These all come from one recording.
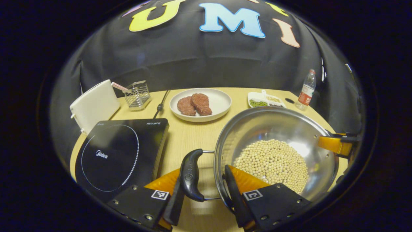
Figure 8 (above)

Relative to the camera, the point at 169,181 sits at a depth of 9 centimetres.
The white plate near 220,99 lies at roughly 39 centimetres from the camera.
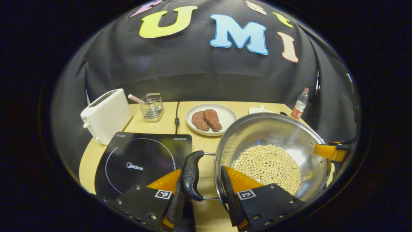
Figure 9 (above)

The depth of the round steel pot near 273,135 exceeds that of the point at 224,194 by 15 centimetres.
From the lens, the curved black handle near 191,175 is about 10 centimetres away.
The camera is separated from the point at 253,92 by 60 centimetres.
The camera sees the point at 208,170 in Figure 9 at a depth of 25 centimetres.
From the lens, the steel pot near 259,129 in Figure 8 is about 22 centimetres away.
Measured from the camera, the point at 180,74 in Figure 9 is 50 centimetres away.
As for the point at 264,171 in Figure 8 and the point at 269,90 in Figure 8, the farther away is the point at 269,90 in Figure 8.
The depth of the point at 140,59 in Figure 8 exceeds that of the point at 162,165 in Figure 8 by 21 centimetres.
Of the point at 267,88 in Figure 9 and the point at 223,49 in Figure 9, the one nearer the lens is the point at 223,49 in Figure 9.
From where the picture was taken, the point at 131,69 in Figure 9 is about 42 centimetres away.
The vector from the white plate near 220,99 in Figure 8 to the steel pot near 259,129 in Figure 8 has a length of 21 centimetres.
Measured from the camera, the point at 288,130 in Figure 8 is 20 centimetres away.
